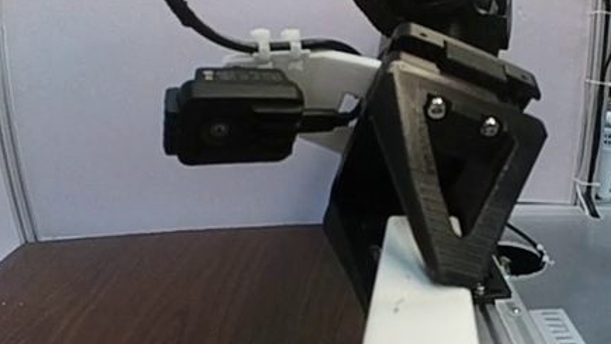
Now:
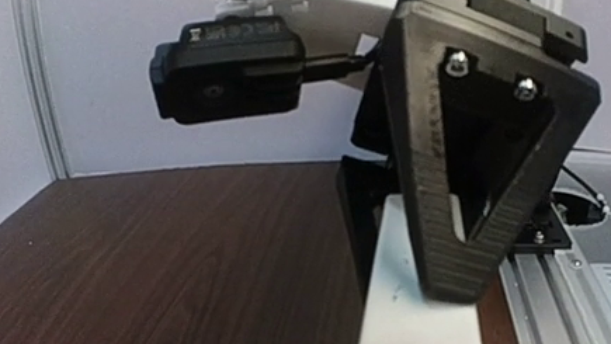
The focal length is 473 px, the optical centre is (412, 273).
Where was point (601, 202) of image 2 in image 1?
[541, 252]
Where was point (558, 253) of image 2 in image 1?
[498, 302]
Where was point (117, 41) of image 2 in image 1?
[83, 109]
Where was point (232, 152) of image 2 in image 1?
[193, 217]
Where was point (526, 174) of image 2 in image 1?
moved
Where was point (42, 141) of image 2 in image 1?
[12, 204]
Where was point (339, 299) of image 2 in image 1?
out of view
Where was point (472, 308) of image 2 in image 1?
moved
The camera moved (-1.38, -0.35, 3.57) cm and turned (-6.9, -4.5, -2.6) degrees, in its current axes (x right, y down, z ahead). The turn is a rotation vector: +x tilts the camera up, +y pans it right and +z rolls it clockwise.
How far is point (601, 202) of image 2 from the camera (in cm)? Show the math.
Same point in image 1: (541, 252)
Lens distortion: too large to triangulate
Depth ≈ 54.0 cm
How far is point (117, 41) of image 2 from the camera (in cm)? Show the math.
Same point in image 1: (83, 109)
Lens distortion: too large to triangulate
Depth ≈ 59.2 cm
